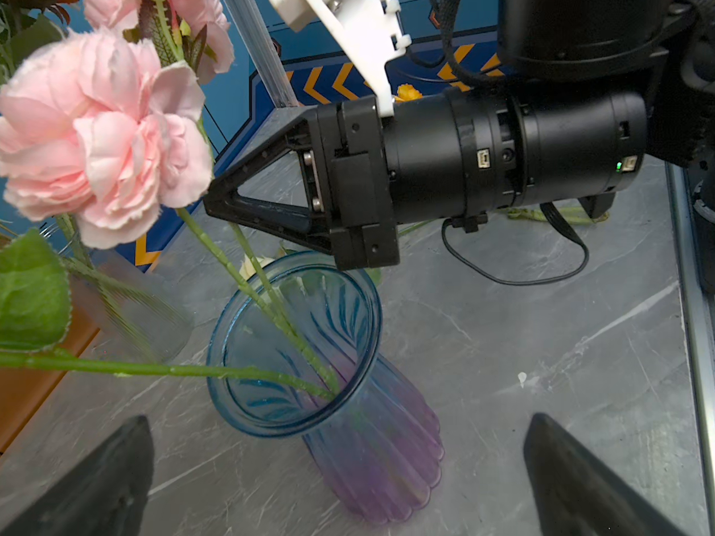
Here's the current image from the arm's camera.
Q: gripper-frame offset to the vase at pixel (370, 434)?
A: 0.9 inches to the right / 5.3 inches down / 3.8 inches forward
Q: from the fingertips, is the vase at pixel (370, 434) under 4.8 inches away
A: No
